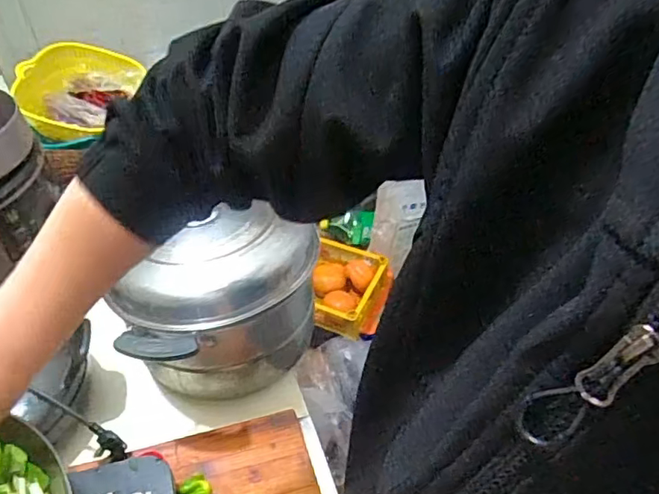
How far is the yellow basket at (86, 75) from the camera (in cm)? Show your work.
Endpoints: (11, 86), (139, 86)
Physical size ≈ 26.7 cm
Apparent size = 139 − 11 = 128 px
Focal length ≈ 570 px
Distance from the camera = focal length × physical size ÷ apparent size = 570 × 26.7 ÷ 128 = 118.9 cm
